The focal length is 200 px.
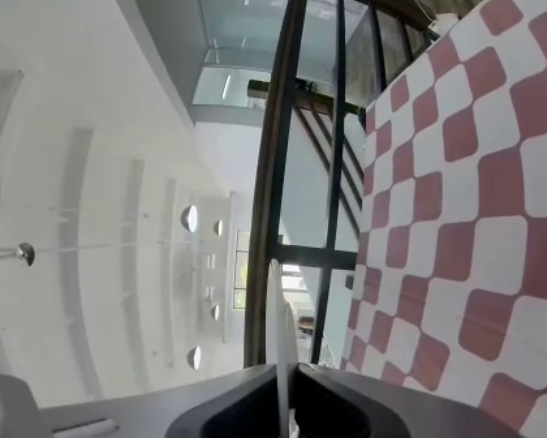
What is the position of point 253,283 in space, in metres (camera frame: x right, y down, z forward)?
(-0.058, 0.176, 0.523)

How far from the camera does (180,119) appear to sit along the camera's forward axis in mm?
2660

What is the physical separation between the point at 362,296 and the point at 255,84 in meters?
2.45

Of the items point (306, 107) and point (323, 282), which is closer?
point (323, 282)

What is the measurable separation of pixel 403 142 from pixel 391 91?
0.16 metres

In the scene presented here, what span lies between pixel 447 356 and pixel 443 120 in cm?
37.8

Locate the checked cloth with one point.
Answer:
[500,189]

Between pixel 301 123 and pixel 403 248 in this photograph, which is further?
pixel 301 123

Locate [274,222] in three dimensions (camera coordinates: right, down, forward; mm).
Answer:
(2, 9, 553)

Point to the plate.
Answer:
(279, 343)

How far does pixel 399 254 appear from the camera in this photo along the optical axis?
33.3cm

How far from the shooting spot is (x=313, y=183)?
7.095 ft

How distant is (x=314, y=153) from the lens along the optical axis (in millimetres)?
2213

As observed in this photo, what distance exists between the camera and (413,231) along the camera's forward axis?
1.005 ft

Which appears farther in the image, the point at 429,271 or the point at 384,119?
the point at 384,119

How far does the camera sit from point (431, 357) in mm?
193

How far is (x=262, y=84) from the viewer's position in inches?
83.35

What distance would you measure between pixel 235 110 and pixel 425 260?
3.61 meters

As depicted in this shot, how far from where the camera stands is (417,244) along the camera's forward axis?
0.29 meters
